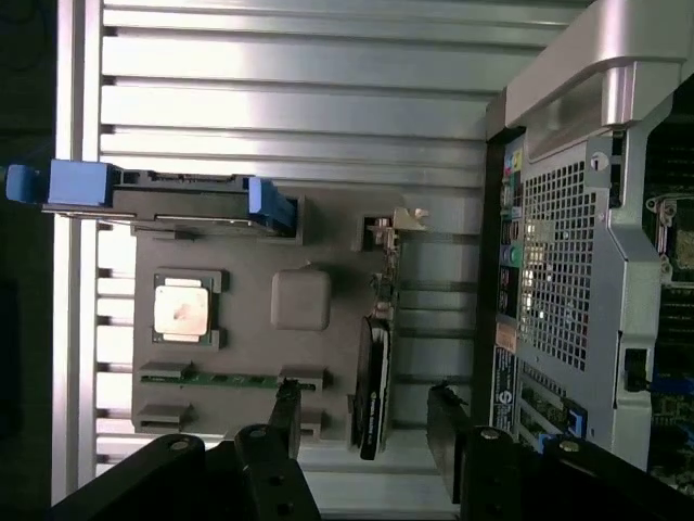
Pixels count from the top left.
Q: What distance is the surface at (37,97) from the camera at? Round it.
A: 46 in
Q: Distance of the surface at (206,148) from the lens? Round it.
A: 14 in
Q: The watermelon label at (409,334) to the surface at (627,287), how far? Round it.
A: I can't spot any watermelon label.
